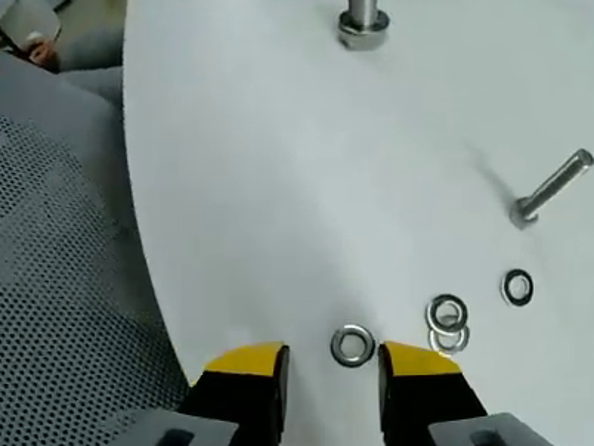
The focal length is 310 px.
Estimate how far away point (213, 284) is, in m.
0.14
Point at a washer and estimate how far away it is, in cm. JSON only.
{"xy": [350, 361], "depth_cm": 12.6}
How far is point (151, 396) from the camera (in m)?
0.13
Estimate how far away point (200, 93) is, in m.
0.20
